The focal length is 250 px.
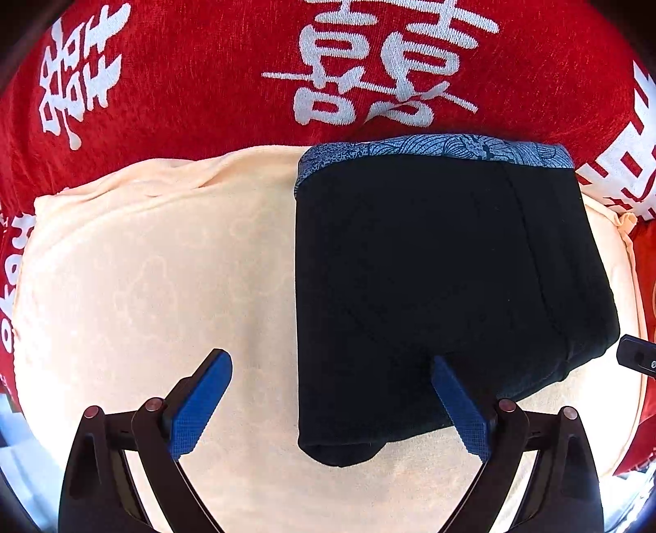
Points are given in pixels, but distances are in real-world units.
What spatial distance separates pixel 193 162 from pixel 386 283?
9.93 inches

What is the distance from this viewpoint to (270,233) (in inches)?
8.91

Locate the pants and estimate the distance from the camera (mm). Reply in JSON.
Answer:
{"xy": [431, 287], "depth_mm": 153}

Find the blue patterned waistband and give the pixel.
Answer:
(434, 148)

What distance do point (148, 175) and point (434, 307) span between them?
33.0cm

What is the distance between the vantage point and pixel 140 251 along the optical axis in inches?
8.45

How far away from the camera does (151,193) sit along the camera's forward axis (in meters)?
0.23

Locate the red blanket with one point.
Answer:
[184,82]

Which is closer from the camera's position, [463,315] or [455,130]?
[463,315]

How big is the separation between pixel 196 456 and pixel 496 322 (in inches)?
10.34

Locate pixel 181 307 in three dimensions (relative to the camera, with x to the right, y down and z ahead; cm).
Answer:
(-13.8, 2.7, 20.8)

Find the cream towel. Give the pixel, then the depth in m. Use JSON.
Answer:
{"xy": [143, 267], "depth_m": 0.212}

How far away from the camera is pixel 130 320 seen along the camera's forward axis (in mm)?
200

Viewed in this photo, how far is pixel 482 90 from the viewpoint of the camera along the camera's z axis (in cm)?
17.0

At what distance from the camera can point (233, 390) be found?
7.17 inches

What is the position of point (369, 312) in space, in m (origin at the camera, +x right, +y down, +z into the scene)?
(0.025, 0.020, 0.149)

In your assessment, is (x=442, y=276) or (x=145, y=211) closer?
(x=442, y=276)

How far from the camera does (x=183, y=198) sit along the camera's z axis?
9.13 inches

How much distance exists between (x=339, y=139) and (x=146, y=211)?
232 millimetres

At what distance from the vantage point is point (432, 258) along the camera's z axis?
16.0 cm

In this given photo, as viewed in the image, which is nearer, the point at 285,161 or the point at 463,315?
the point at 463,315
